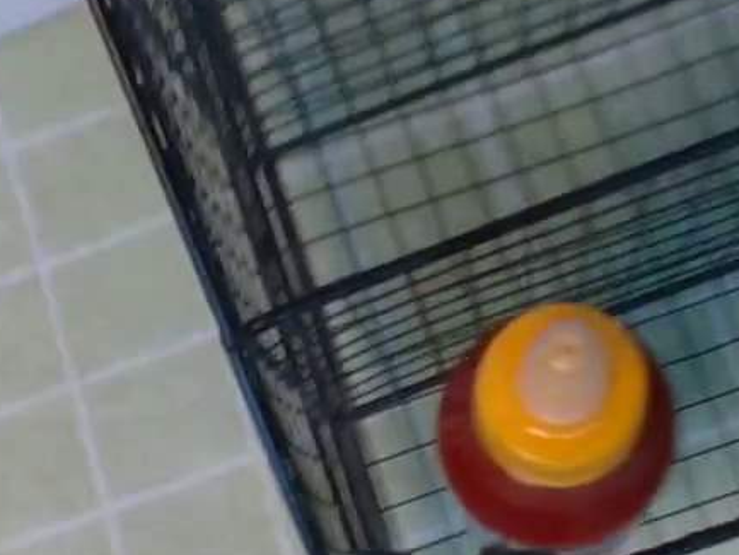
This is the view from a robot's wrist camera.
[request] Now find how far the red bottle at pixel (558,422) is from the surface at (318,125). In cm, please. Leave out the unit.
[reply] 22.3
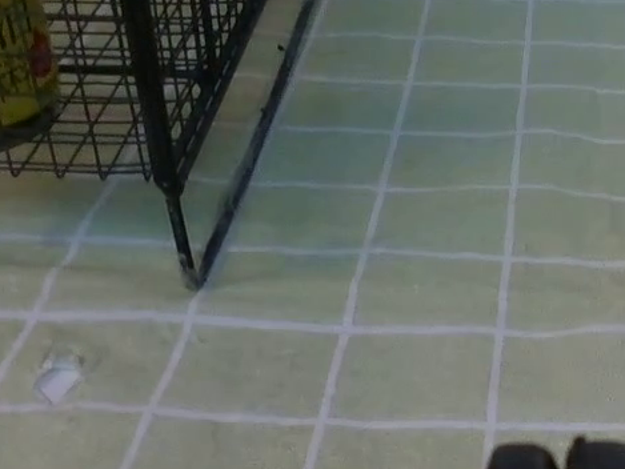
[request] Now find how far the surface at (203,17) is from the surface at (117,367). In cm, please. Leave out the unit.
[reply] 12.0
